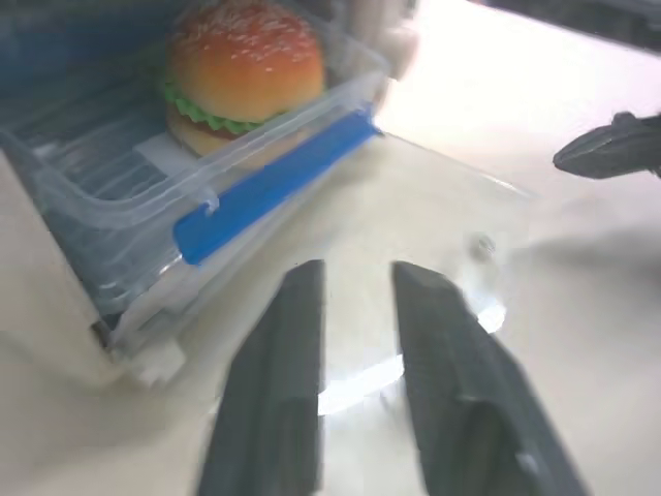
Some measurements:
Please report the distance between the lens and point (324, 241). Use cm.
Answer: approx. 26.6 cm
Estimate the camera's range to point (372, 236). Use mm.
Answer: approx. 276 mm
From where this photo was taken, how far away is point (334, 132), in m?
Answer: approx. 0.218 m
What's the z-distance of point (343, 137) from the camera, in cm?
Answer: approx. 21.7 cm
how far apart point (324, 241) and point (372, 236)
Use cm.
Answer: approx. 3.4 cm
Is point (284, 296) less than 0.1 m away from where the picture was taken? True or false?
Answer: true
